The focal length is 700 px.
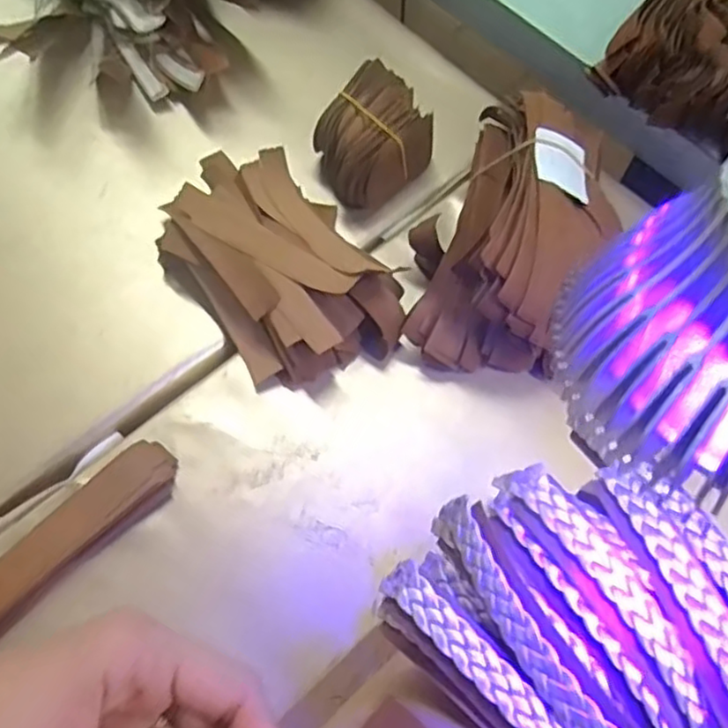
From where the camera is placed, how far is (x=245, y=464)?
36.9cm

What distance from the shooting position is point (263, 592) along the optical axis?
1.127ft

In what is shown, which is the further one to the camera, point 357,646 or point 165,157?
point 165,157

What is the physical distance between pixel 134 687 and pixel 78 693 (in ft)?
0.05

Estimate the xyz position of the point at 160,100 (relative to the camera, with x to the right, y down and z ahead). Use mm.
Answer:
(-137, -177, 470)

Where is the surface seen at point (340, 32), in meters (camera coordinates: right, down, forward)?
(-0.018, -0.252, 0.529)

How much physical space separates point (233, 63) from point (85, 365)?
0.25 m

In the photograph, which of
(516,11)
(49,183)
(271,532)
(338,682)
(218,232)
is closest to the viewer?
(338,682)

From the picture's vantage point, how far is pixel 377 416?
15.33 inches

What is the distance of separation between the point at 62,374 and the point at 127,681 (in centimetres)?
23.4

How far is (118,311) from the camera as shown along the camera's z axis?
410mm

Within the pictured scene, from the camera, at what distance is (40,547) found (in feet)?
1.10

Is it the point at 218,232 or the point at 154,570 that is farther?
the point at 218,232

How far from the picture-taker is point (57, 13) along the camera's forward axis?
0.48 metres

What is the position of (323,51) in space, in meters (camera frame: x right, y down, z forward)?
(-0.030, -0.233, 0.520)

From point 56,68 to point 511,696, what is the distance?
47.6cm

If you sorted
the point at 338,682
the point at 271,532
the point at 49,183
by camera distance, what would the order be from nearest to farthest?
the point at 338,682
the point at 271,532
the point at 49,183

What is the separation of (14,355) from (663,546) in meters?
0.34

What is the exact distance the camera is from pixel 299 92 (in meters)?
0.50

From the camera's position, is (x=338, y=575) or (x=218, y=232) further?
(x=218, y=232)

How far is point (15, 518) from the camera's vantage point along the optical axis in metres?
0.35

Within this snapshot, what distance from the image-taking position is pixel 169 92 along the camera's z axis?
472 mm

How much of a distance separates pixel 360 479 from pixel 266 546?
0.06m
